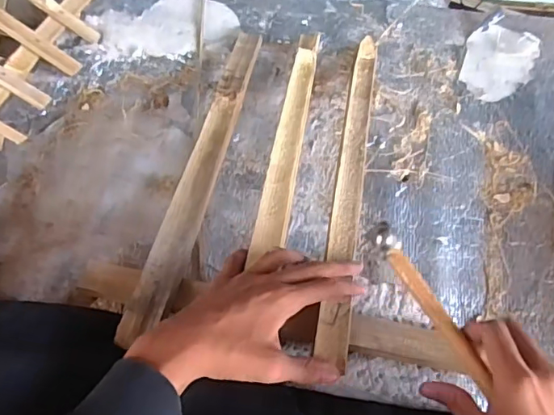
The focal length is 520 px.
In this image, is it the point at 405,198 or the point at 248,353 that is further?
the point at 405,198

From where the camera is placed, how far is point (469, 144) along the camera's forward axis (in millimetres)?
716

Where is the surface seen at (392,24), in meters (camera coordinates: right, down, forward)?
(0.181, -0.288, 0.822)

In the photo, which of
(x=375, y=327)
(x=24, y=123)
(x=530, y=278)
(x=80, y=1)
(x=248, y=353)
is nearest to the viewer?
(x=248, y=353)

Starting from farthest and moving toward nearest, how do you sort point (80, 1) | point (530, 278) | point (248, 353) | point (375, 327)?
point (80, 1)
point (530, 278)
point (375, 327)
point (248, 353)

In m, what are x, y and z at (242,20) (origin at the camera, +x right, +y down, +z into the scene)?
(-0.053, -0.291, 0.813)

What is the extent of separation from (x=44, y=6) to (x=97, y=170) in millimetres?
281

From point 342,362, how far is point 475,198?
0.332m

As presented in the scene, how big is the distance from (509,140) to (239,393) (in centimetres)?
50.3

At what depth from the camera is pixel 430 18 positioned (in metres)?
0.842

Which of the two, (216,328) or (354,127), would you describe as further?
(354,127)

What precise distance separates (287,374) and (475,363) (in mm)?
147

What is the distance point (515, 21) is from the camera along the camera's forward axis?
838 millimetres

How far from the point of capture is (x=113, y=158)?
0.662 meters

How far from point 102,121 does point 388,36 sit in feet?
1.463

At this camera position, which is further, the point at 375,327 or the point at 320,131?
the point at 320,131

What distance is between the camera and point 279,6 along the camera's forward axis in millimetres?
834

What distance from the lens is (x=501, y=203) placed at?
672mm

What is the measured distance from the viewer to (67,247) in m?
0.608

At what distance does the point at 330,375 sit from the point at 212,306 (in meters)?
0.116

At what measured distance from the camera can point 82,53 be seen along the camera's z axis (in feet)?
2.457

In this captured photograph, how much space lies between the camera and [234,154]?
69.9 centimetres

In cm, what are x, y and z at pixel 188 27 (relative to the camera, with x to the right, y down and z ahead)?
(-13.4, -27.3, 79.3)
